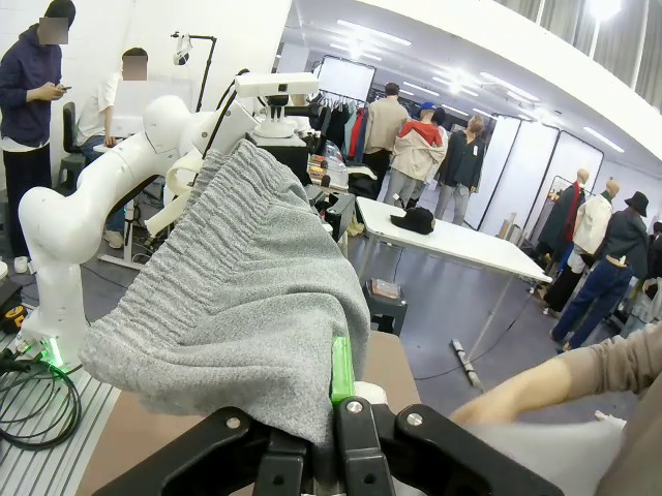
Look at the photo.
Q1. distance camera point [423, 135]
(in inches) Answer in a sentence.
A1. Along the camera's viewing axis, point [423, 135] is 144.5 in out.

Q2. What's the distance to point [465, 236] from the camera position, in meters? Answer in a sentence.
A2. From the viewpoint of this photo, point [465, 236] is 2.164 m away.

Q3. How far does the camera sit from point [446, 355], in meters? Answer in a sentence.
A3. The distance between the lens and point [446, 355] is 2.419 m.

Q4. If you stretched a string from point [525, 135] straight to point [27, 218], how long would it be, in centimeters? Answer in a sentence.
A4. The distance from point [525, 135] to point [27, 218] is 583.2 cm.

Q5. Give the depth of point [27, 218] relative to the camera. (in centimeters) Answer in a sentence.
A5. The range from the camera to point [27, 218] is 56.4 cm.

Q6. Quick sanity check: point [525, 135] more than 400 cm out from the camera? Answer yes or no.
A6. yes

